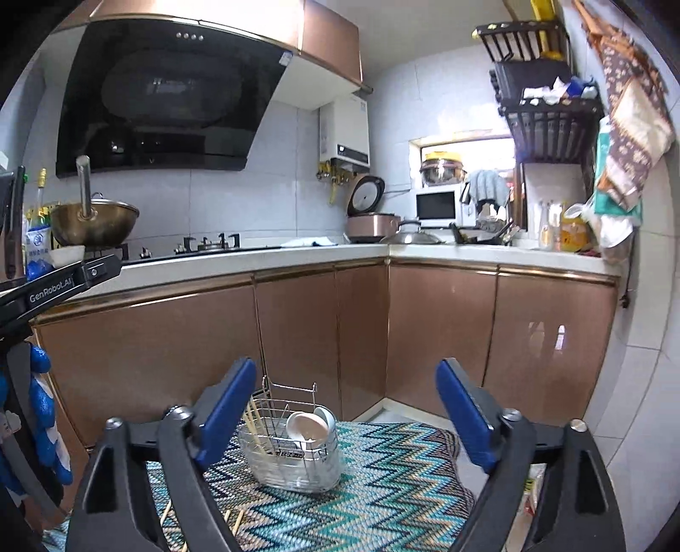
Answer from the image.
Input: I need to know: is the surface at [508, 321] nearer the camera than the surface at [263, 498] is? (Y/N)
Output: N
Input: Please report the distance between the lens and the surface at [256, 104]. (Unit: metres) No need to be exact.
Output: 0.84 m
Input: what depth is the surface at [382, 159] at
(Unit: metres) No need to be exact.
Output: 1.61 m
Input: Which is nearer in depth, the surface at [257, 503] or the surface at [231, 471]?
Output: the surface at [257, 503]
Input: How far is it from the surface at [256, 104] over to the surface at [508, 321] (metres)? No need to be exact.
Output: 1.27 m
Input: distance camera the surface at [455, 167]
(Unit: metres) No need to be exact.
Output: 1.32 m
